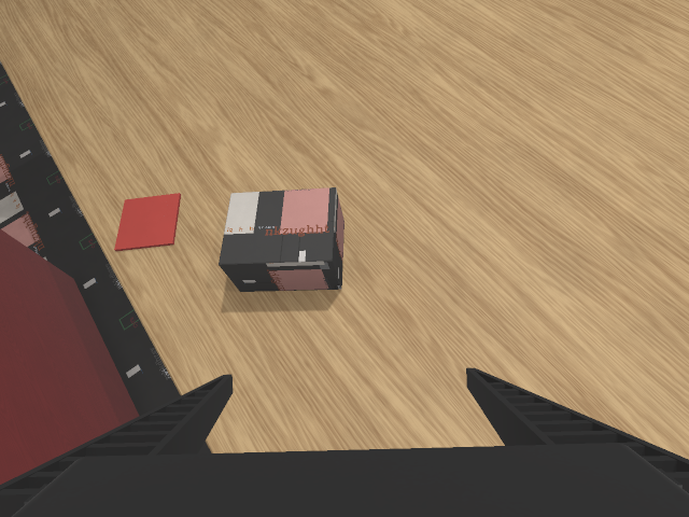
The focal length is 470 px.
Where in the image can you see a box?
(284, 240)

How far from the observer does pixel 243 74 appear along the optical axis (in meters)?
0.65

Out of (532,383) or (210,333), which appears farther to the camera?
(210,333)

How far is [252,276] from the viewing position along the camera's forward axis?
46.0 centimetres

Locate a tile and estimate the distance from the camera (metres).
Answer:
[149, 222], 0.550 metres

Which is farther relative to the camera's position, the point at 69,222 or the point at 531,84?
the point at 69,222

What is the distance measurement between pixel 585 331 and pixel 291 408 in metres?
0.28

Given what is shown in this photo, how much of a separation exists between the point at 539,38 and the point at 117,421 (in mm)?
1193

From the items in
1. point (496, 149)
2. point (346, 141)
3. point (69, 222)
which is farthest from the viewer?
point (69, 222)

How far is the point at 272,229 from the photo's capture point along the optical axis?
449 millimetres

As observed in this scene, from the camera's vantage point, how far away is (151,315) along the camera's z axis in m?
0.50

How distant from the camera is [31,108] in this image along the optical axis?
0.68 m

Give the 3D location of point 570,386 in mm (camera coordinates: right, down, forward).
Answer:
(194, 110, 409)

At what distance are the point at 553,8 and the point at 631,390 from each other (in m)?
0.50

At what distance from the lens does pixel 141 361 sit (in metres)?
1.38

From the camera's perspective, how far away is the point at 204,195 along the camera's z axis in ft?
1.85

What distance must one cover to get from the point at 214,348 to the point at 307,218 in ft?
0.52

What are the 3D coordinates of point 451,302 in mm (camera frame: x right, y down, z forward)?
(104, 42, 459)

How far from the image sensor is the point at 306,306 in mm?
478
